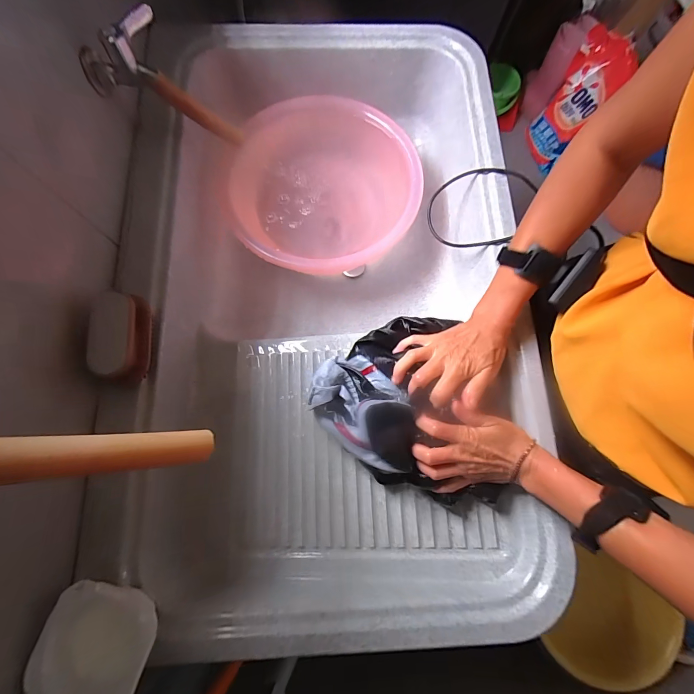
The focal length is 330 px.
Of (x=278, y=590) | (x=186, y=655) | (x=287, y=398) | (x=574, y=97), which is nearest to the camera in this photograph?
(x=186, y=655)

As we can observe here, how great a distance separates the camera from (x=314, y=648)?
346 millimetres

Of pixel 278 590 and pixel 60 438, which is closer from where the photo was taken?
pixel 60 438

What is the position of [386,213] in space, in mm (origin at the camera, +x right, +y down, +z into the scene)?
(79, -262, 646)

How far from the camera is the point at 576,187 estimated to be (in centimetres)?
31.8

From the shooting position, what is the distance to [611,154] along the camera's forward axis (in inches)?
11.51

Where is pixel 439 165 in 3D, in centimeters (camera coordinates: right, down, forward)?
(18.6, -36.4, 65.7)

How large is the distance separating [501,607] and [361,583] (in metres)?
0.158

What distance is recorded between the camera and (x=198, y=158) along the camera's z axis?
55.5 cm

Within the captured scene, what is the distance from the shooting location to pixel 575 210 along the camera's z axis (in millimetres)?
328

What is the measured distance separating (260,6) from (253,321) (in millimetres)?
1423

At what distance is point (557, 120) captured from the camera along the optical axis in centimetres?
136.7

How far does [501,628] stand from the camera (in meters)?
0.355

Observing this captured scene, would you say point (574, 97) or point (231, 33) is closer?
point (231, 33)

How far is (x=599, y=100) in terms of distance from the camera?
1.265 meters

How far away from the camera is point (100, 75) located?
1.354 ft

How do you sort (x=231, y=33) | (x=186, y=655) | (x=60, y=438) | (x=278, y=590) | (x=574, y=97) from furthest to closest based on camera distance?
1. (x=574, y=97)
2. (x=231, y=33)
3. (x=278, y=590)
4. (x=186, y=655)
5. (x=60, y=438)

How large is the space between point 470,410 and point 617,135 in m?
0.282

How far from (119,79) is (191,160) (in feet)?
0.452

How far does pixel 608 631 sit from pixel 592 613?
0.104 ft

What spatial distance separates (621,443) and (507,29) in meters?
1.781

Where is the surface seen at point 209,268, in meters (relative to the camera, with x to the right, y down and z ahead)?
(-0.249, -0.143, 0.598)

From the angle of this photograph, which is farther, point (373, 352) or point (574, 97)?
point (574, 97)
